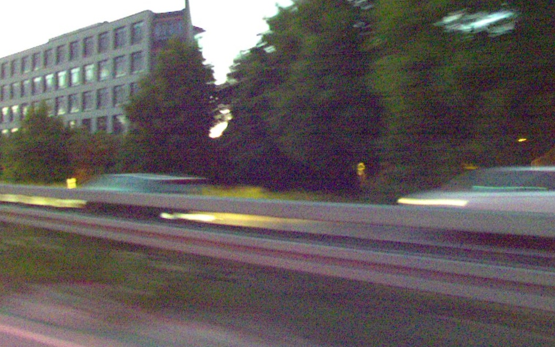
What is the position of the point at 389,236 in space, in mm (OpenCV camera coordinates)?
(2388, 1305, 11818)

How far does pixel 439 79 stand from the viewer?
17.6 m

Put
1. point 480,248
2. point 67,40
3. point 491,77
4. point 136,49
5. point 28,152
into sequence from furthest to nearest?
point 67,40, point 136,49, point 28,152, point 491,77, point 480,248

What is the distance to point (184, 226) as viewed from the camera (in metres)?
7.26

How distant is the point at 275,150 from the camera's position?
3605cm

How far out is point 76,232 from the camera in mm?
11041

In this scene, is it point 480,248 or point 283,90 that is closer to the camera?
point 480,248

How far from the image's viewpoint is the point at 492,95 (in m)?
15.1

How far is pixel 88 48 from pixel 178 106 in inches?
1475

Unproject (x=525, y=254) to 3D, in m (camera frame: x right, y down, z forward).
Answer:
(4.29, 1.36, 9.68)

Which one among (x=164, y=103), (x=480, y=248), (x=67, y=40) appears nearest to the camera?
(x=480, y=248)

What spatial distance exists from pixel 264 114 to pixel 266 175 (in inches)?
783

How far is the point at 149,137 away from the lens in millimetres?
38163

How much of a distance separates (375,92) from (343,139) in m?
3.41

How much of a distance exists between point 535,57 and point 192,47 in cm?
2855

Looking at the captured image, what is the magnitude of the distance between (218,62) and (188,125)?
212 inches

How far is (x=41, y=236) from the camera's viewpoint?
915cm

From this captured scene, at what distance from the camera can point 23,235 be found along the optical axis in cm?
928

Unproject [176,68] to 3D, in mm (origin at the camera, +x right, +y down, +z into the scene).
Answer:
(-7433, -7436, 39187)

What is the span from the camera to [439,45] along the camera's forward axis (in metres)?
16.9

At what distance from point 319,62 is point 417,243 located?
51.7 ft

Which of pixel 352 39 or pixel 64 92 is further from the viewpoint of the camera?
pixel 64 92

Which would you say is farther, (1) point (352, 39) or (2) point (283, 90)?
(2) point (283, 90)
